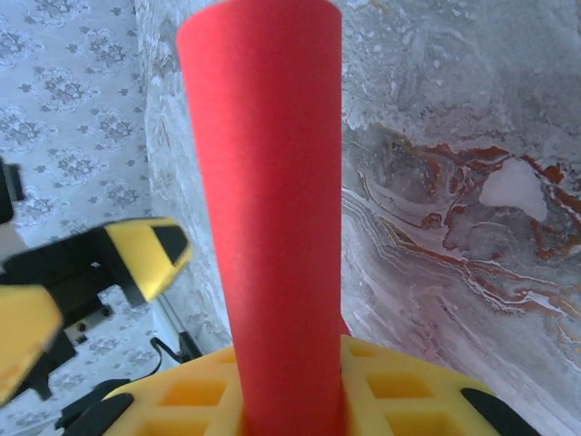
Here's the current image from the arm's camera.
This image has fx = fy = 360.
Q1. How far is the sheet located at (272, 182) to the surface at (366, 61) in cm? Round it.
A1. approx. 14 centimetres

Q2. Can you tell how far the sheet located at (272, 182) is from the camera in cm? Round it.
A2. approx. 4 centimetres

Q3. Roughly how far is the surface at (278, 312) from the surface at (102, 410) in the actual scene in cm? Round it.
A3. approx. 4 centimetres

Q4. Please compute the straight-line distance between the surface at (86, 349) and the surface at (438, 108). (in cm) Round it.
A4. approx. 72 centimetres

